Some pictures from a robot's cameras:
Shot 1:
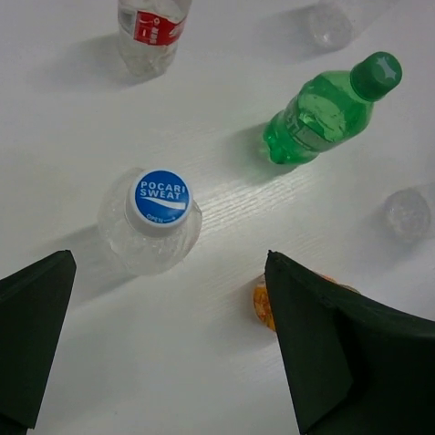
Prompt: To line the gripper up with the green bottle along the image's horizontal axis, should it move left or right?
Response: right

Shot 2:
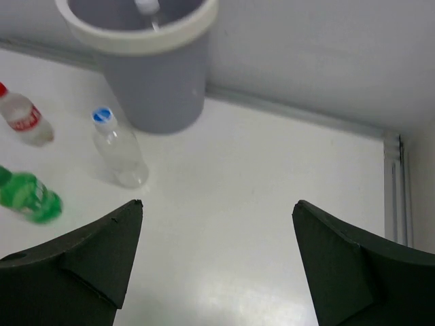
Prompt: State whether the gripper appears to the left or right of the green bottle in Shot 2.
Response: right

